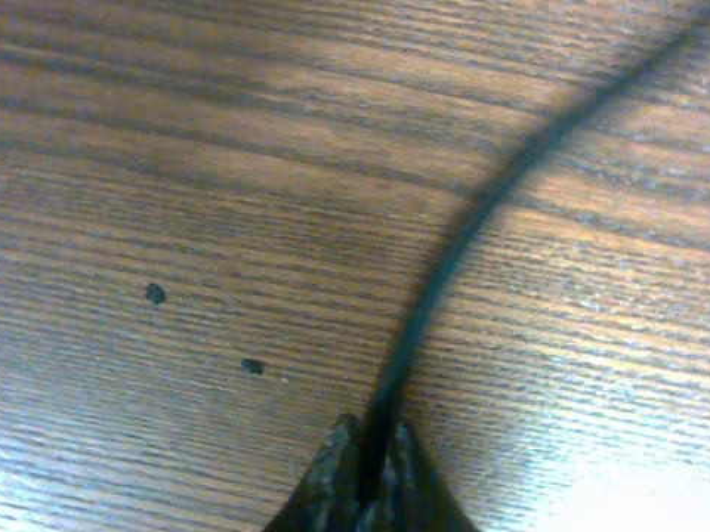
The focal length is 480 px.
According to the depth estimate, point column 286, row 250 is 101 millimetres from the camera.
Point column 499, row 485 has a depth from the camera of 94 millimetres.
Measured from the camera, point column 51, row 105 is 108 millimetres away.
